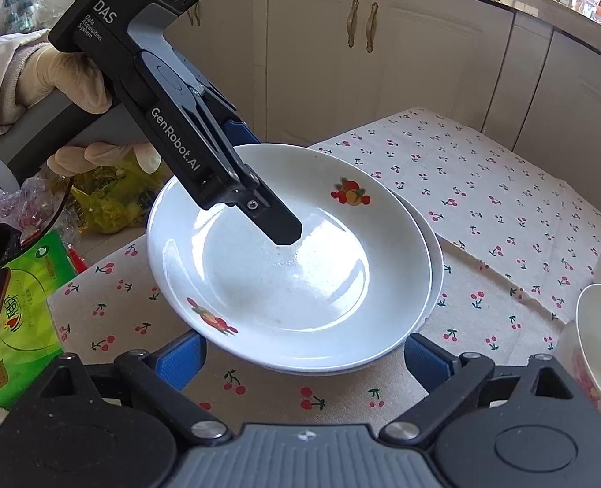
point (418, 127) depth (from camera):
44.9 centimeters.
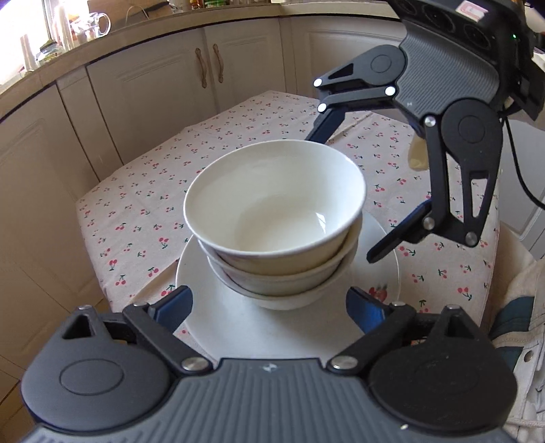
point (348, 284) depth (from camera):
20.6 centimeters.
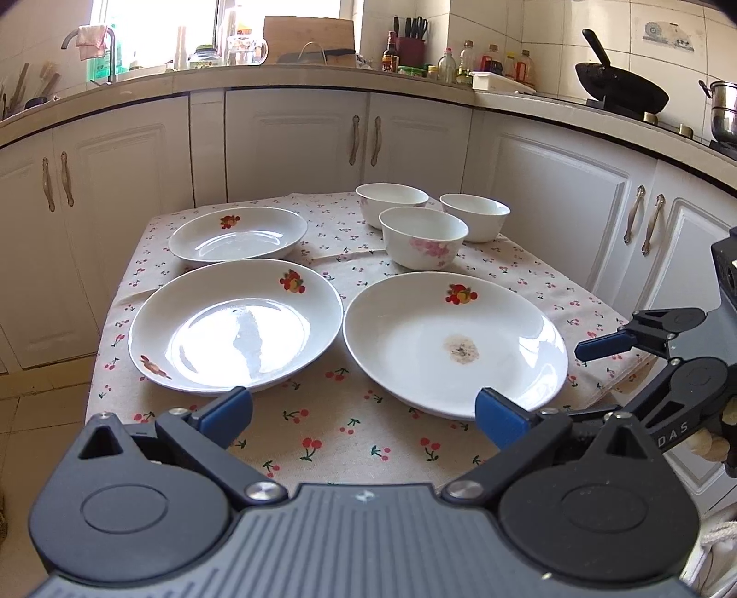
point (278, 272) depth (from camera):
33.4 centimeters.
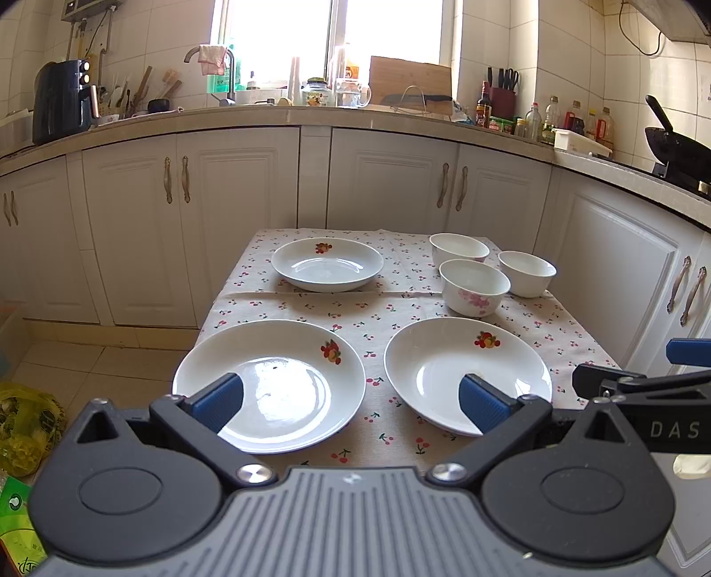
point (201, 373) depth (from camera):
30.8 centimeters.
